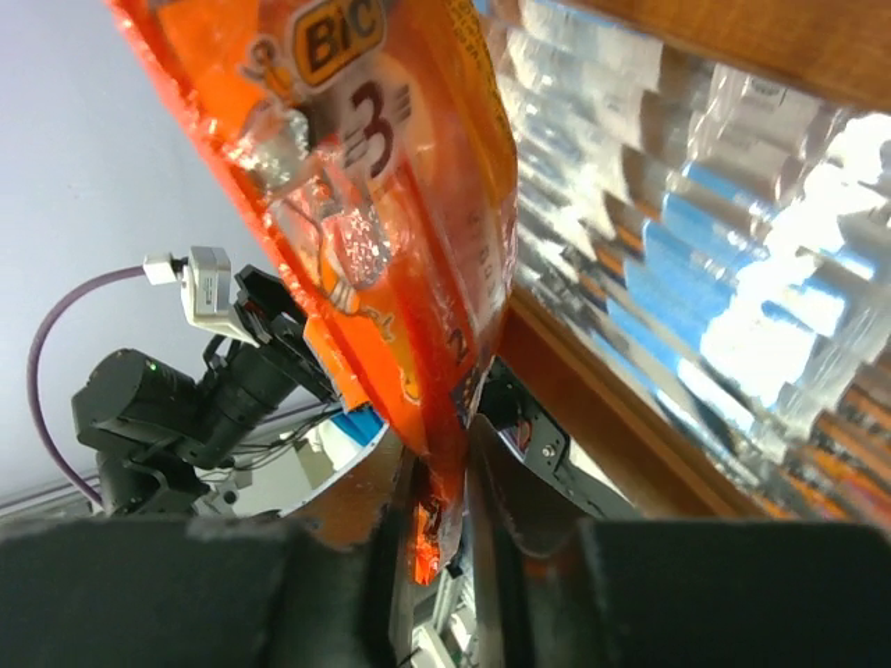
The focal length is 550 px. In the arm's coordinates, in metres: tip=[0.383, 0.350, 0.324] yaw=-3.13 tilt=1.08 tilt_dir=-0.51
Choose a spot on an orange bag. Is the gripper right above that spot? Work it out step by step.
Orange bag: pixel (348, 118)
Where the gripper would land: (730, 317)
Error right in the picture ≈ 0.038 m (measured in the arm's xy plane; from this camera angle, the point appears left of the landing spot)
Error up in the picture ≈ 0.077 m
Picture right, in the arm's axes = (cos(yaw), sin(yaw)) = (cos(-3.13), sin(-3.13)) = (-1.000, -0.012)
Picture up, in the arm's axes = (-sin(yaw), cos(yaw)) = (0.012, -1.000)
Move = error right * picture right + error up * picture up = 0.038 * (-1.000, -0.012) + 0.077 * (0.012, -1.000) = (-0.037, -0.077) m
New position = tip + move = (0.383, 0.350) + (-0.037, -0.077) = (0.346, 0.273) m
Length of the move = sqrt((-0.037)^2 + (-0.077)^2) = 0.085 m
Lined up (within 0.02 m)? 0.085 >= 0.02, so no
